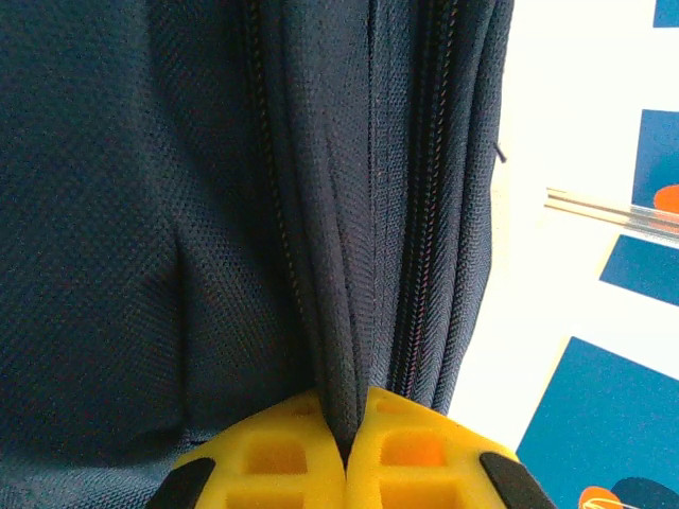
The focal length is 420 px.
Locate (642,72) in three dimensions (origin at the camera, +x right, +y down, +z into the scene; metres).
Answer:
(0.355, -0.213, 0.485)

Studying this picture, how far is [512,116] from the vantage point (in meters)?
0.61

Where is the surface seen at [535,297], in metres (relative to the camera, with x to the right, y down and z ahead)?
(0.364, 0.081, 0.776)

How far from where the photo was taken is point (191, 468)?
61 mm

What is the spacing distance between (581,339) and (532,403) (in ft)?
0.46

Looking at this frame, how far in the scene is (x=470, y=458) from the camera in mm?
62

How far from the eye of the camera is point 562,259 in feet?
2.56

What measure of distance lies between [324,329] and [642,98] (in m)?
0.63

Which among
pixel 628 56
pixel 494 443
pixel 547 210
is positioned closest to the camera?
pixel 494 443

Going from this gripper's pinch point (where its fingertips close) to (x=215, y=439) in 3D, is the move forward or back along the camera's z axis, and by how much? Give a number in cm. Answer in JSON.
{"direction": "back", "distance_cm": 2.5}

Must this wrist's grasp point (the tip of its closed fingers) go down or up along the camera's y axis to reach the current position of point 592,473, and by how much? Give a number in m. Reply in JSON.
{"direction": "down", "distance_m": 0.303}

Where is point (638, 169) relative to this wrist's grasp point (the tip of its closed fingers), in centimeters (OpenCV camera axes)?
(45.8, -16.6, 54.3)

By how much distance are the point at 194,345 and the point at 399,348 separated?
0.04 meters

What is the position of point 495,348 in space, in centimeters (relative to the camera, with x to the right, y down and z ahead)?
(28.9, 17.5, 77.1)

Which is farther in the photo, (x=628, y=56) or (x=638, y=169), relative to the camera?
(x=638, y=169)

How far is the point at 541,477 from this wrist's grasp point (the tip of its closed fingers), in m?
0.73

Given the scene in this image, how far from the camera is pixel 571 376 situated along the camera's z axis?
69.9 centimetres

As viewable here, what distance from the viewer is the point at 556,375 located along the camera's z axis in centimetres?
71.1

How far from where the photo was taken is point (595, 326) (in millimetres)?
713

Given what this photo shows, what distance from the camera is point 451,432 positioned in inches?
2.73

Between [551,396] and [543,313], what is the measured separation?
0.14m

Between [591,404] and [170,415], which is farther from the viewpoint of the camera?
[591,404]

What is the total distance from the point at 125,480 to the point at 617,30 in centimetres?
58.7

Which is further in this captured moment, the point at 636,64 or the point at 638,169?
the point at 638,169

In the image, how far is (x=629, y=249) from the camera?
2.413ft

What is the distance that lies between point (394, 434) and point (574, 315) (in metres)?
0.78

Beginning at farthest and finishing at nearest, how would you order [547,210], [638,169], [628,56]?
[547,210] → [638,169] → [628,56]
